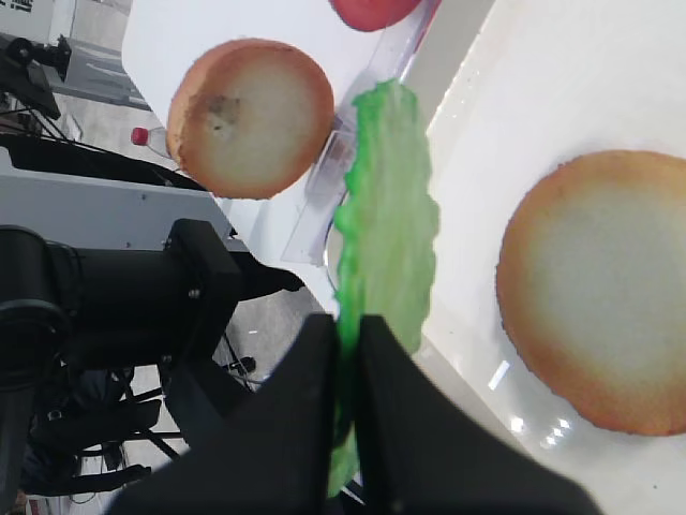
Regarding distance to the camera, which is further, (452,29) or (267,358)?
(267,358)

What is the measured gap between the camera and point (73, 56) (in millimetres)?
1052

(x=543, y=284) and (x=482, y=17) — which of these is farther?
(x=482, y=17)

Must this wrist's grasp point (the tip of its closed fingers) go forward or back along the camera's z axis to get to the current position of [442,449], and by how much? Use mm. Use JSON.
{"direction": "back", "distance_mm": 56}

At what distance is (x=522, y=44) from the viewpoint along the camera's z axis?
9.36 inches

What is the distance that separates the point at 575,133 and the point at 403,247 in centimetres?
12.0

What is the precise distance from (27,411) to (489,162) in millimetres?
402

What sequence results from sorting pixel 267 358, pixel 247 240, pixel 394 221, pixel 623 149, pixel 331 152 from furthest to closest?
pixel 267 358 > pixel 247 240 > pixel 331 152 > pixel 623 149 > pixel 394 221

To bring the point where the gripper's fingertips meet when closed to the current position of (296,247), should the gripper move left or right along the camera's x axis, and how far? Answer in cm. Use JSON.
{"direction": "left", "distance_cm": 3.0}

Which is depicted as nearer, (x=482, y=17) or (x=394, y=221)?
(x=394, y=221)

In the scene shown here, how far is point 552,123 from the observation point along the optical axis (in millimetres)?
226

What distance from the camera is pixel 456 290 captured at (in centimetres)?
25.8

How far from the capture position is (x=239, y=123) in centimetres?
28.5

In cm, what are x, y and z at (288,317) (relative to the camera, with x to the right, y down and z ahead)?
(-21.0, 27.8, 191.7)

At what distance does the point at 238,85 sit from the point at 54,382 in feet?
0.976

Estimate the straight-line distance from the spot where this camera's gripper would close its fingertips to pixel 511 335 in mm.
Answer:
116

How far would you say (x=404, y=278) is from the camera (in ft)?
0.468

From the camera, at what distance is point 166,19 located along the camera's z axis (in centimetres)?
53.3

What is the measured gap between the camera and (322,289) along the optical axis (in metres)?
0.335

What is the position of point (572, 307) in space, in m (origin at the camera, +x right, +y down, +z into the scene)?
(0.085, 0.025, 0.198)

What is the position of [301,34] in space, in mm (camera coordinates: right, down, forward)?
(-31, -143, 365)

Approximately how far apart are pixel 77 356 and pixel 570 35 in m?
0.389

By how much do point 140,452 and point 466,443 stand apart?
3.131 metres

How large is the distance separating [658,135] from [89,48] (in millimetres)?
1159

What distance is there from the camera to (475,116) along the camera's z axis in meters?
0.254

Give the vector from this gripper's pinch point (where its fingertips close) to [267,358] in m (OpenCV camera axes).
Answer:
(-0.302, 0.427, 1.889)

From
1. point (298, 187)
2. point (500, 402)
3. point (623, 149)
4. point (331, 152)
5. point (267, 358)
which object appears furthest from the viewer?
point (267, 358)
